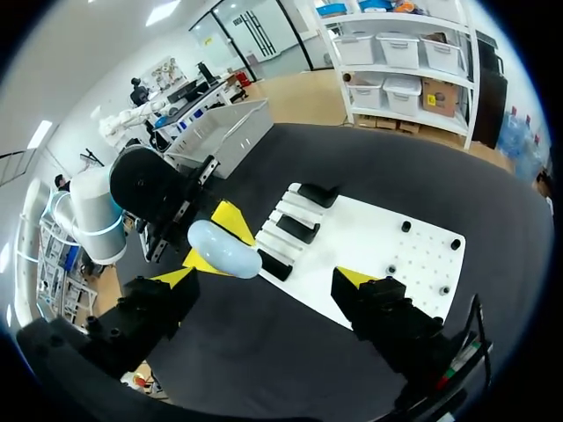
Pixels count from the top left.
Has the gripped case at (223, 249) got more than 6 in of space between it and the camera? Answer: No.
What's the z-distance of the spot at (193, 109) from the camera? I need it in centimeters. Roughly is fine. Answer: Approximately 149 cm.
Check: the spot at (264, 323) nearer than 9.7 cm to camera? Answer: No.
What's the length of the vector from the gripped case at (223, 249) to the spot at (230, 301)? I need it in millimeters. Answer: Approximately 181 mm.
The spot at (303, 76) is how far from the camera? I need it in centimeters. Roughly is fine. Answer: Approximately 277 cm.
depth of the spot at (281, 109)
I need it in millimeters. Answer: Approximately 2251 mm.
